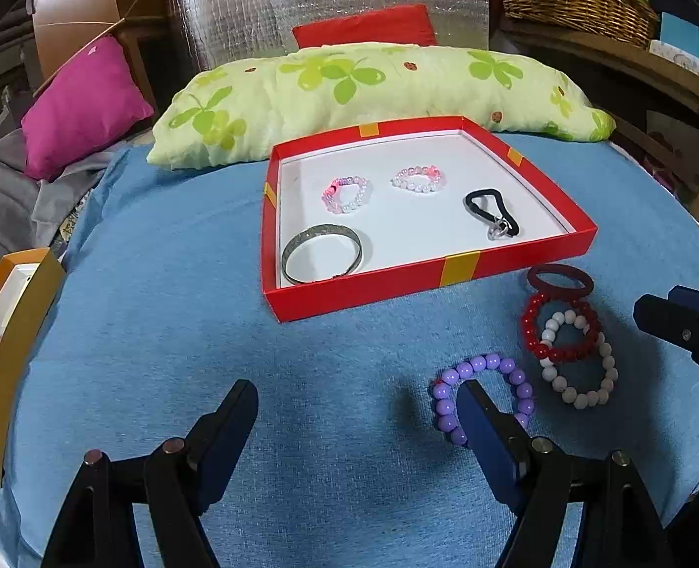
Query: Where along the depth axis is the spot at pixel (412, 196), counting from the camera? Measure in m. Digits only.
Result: 0.274
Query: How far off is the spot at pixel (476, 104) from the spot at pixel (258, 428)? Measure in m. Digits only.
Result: 0.457
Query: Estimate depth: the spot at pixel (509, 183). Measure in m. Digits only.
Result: 0.277
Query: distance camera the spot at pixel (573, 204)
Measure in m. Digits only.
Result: 0.210
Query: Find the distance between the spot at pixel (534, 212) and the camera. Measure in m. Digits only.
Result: 0.244
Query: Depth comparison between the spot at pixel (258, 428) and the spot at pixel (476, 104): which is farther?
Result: spot at pixel (476, 104)
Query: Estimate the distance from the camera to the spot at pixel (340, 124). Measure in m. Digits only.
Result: 0.379
